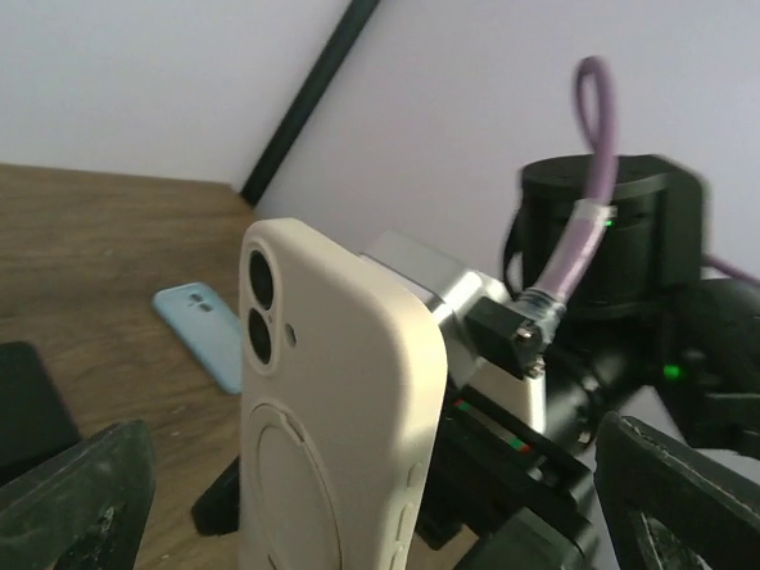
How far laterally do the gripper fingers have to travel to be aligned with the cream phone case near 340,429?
About 0.8 cm left, I think.
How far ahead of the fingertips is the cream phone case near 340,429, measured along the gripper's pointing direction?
Roughly 2.0 cm.
